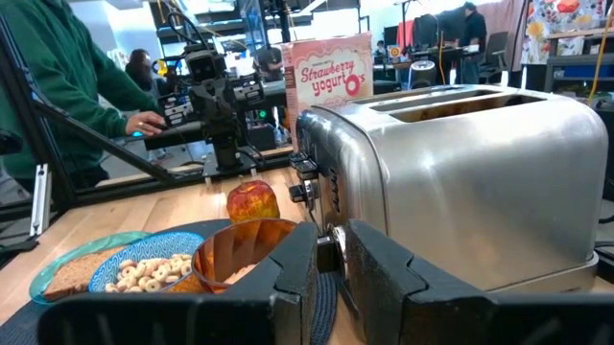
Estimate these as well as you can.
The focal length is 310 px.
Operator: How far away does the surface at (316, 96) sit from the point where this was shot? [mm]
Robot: 618 mm.
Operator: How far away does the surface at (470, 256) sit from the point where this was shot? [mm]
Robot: 262 mm.
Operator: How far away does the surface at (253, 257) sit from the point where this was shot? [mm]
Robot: 287 mm.
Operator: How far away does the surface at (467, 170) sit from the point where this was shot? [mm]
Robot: 242 mm.
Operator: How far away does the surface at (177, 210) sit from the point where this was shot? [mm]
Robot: 604 mm.
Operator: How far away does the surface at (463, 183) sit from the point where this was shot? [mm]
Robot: 243 mm.
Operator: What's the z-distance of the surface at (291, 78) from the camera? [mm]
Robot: 594 mm.
